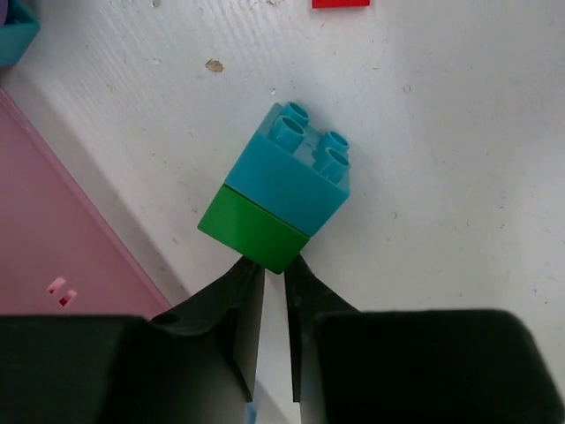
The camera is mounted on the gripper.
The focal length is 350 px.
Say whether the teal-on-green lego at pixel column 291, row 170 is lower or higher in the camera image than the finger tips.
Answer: Higher
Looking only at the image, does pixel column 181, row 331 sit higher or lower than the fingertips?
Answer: Lower
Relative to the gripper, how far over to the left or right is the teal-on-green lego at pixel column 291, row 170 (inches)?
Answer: Right by 0.3 inches
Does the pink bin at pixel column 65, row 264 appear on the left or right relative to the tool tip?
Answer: Left
